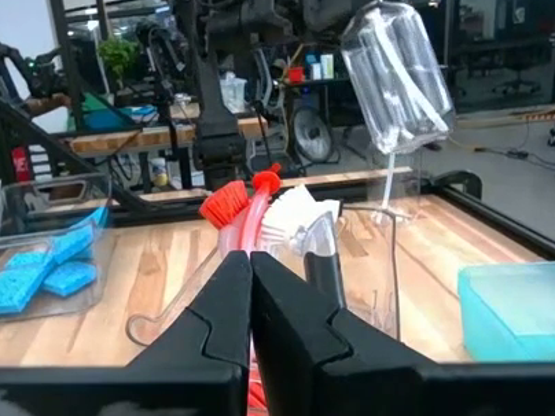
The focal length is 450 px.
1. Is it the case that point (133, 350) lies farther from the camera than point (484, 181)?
No.
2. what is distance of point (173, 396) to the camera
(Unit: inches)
Approx. 1.4in.
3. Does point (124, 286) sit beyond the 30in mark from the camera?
No.
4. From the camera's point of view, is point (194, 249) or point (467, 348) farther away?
Point (194, 249).
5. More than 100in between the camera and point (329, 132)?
Yes.
